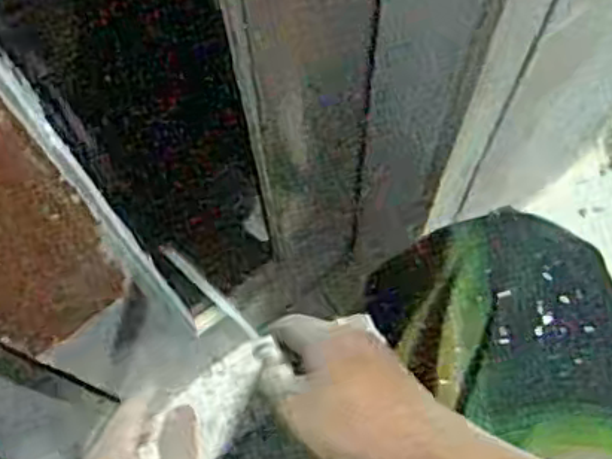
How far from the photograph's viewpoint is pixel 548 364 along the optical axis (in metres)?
0.497

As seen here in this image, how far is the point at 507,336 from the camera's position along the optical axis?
0.510m

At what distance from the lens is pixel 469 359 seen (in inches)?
20.30

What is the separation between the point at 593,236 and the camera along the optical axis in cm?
119.3

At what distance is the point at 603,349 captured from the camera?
0.502 meters

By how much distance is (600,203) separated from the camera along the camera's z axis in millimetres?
1189

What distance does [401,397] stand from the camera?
1.487 feet

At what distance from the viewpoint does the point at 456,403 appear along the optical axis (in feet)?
1.666

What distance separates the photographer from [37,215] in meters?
0.447
